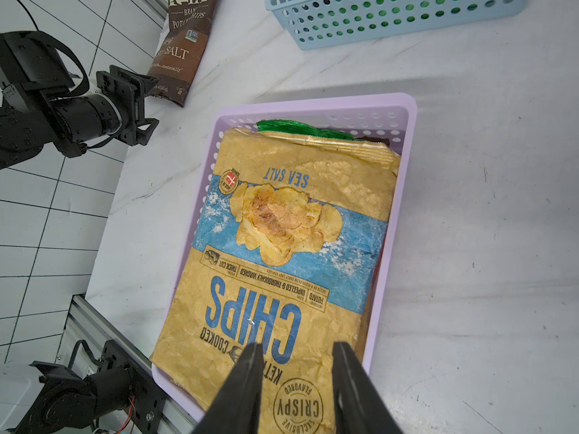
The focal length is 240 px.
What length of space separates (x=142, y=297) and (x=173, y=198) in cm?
18.8

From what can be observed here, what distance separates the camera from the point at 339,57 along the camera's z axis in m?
0.35

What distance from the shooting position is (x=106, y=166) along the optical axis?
2.083 ft

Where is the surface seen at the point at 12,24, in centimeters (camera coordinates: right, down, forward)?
(-52.1, -34.0, 47.3)

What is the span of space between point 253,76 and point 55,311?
689mm

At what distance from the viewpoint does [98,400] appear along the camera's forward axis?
0.39 meters

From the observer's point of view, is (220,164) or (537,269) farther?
(220,164)

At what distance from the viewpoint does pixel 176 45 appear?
532 millimetres

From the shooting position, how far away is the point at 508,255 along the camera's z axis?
22.1cm

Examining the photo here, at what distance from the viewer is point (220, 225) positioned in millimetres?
284

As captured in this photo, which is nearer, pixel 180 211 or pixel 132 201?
pixel 180 211

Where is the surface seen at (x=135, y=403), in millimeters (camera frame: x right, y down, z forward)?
(-263, 300, 425)

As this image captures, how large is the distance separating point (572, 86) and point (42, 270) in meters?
0.93

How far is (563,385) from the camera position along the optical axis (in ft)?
0.62

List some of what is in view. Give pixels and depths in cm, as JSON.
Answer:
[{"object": "lilac basket", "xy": [408, 143], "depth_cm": 20.5}]

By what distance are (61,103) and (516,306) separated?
0.53 m

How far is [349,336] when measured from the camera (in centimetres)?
21.5

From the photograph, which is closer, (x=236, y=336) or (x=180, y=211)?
(x=236, y=336)
